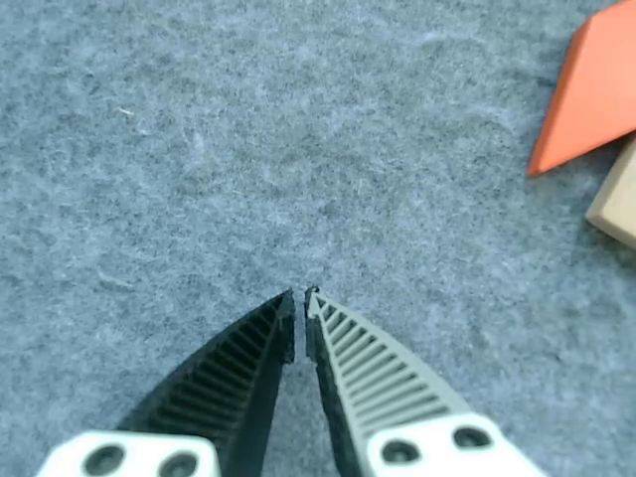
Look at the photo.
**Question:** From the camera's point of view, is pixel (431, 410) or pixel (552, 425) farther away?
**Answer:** pixel (552, 425)

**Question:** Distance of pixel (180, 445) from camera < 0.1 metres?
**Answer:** yes

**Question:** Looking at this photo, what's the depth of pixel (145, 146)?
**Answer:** approximately 0.140 metres

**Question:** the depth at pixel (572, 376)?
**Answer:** approximately 0.130 metres

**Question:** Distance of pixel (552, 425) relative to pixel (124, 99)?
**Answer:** approximately 0.161 metres

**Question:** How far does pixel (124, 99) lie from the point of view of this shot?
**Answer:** approximately 0.141 metres

